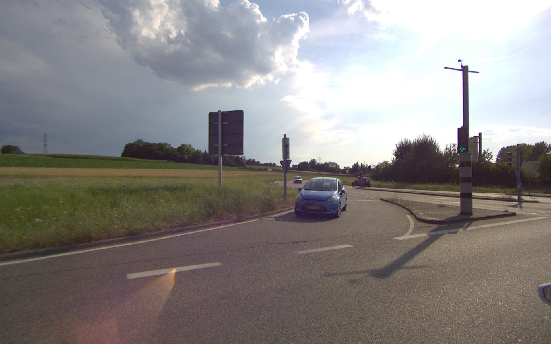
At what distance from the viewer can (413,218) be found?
33.0 ft

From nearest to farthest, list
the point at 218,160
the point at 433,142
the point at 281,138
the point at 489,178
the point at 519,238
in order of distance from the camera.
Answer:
the point at 519,238 → the point at 281,138 → the point at 218,160 → the point at 489,178 → the point at 433,142

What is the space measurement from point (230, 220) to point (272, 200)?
16.5ft

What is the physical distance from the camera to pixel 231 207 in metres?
9.92

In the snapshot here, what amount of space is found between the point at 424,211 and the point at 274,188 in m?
9.14

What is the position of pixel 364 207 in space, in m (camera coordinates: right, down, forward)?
(4.00, 1.49, 12.97)

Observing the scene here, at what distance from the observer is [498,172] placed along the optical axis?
4131 centimetres

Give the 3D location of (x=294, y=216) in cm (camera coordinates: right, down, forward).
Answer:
(58, 146, 1008)

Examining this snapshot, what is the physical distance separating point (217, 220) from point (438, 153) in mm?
52188

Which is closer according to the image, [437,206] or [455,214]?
[455,214]

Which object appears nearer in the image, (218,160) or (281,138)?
(281,138)

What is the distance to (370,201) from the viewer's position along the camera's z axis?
16325mm

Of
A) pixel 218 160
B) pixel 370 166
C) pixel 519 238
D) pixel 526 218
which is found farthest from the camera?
pixel 370 166

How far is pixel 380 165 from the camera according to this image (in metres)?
63.3

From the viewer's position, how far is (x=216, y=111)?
16427 millimetres

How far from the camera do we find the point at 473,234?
733cm

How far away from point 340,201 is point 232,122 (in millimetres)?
8263

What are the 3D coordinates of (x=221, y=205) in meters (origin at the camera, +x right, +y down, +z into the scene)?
(-1.96, 1.08, 9.94)

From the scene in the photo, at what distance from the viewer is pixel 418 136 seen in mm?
53497

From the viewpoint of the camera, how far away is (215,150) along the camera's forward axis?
660 inches

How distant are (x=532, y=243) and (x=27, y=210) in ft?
41.7

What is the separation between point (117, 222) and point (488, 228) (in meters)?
10.1

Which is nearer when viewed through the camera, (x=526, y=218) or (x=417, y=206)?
(x=526, y=218)
